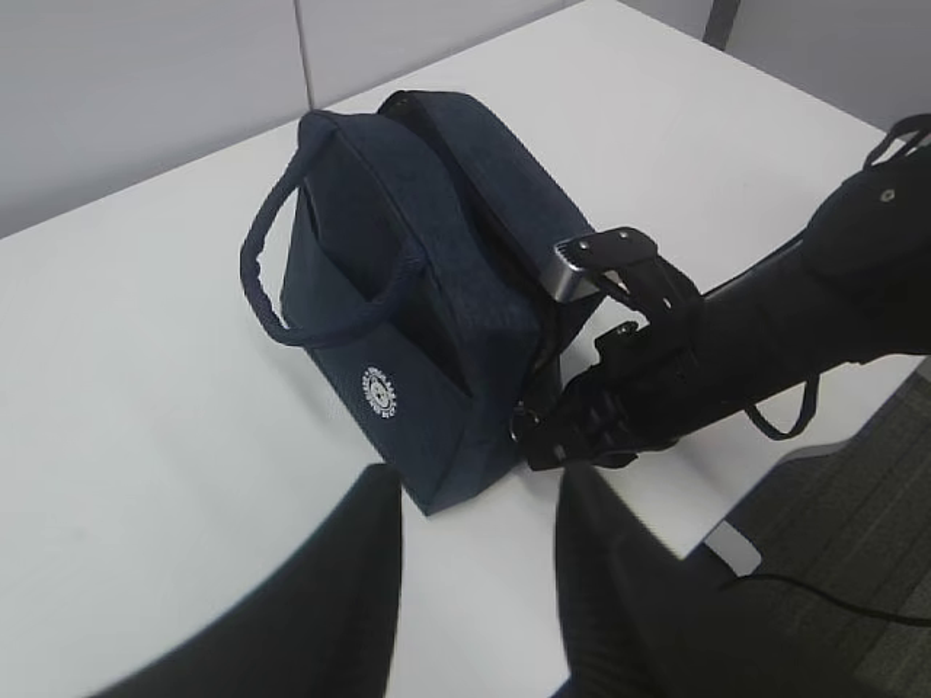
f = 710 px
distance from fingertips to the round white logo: 32.3 cm.
